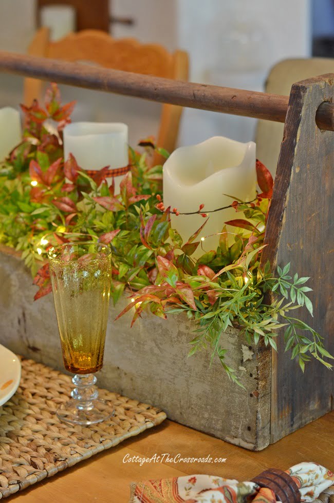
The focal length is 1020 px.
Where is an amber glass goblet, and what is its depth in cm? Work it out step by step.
Pixel: (81, 323)
Opposite edges: (78, 243), (86, 425)
Span in the image = √((86 - 78)² + (425 - 243)²) = 182 px
True span ≈ 18.7 cm
Depth = focal length × true span / span in the image = 1020 × 18.7 / 182 = 104.8 cm
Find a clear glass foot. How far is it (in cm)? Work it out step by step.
Pixel: (84, 403)
Opposite edges: (82, 424), (88, 374)
Span in the image = √((88 - 82)² + (424 - 374)²) = 50 px
True span ≈ 5.4 cm
Depth = focal length × true span / span in the image = 1020 × 5.4 / 50 = 110.2 cm
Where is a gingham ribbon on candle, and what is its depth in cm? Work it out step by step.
Pixel: (110, 172)
Opposite edges: (87, 173), (129, 170)
Span in the image = √((129 - 87)² + (173 - 170)²) = 42 px
True span ≈ 5.1 cm
Depth = focal length × true span / span in the image = 1020 × 5.1 / 42 = 123.9 cm
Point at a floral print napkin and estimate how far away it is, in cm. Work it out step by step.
Pixel: (228, 488)
Opposite edges: (131, 495), (333, 481)
Span in the image = √((333 - 131)² + (495 - 481)²) = 202 px
True span ≈ 18.6 cm
Depth = focal length × true span / span in the image = 1020 × 18.6 / 202 = 93.9 cm
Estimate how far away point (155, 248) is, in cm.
106.0
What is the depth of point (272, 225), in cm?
99.8
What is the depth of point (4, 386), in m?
1.074
